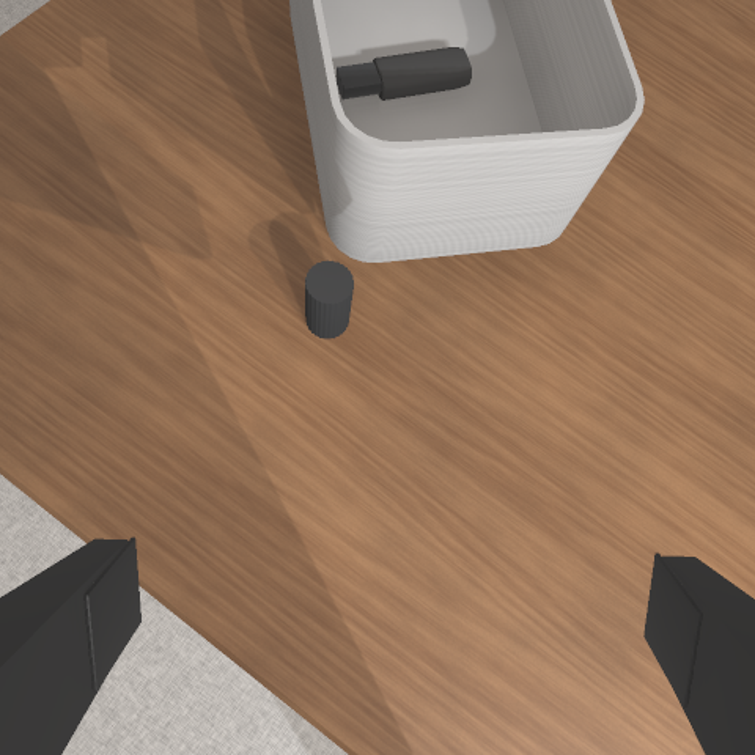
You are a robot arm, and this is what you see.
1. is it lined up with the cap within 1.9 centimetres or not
No.
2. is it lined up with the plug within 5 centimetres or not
No.
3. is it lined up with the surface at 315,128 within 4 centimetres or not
No.
